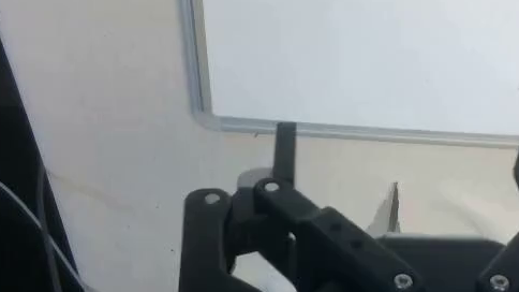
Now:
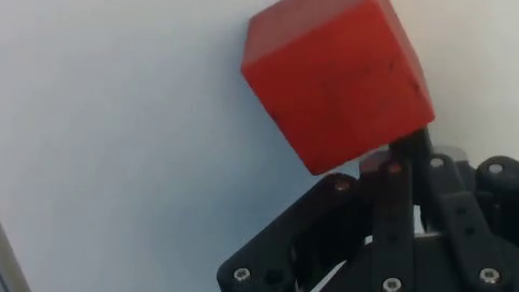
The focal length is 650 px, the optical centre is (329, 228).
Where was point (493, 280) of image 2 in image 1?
moved
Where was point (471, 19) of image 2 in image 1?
out of view
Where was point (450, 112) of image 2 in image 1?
out of view
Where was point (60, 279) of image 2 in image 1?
out of view
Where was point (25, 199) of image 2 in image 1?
out of view
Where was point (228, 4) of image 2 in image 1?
out of view
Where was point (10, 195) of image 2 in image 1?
out of view
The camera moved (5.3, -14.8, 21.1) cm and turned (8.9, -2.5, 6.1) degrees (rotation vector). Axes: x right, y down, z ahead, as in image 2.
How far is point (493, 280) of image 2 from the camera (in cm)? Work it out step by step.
Same point in image 1: it moved, so can't triangulate
Depth by eye: about 13.2 cm
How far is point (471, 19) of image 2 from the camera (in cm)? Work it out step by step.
Same point in image 1: out of view, so can't triangulate
Depth by eye: about 25.4 cm
